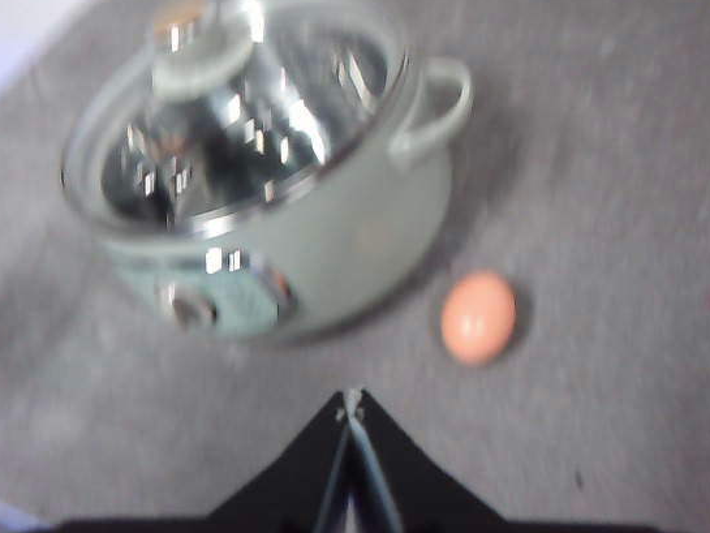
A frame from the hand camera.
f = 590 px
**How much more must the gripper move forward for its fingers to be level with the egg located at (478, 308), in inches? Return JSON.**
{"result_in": 7.9}

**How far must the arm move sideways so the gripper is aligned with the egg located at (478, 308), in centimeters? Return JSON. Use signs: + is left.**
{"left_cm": -7.5}

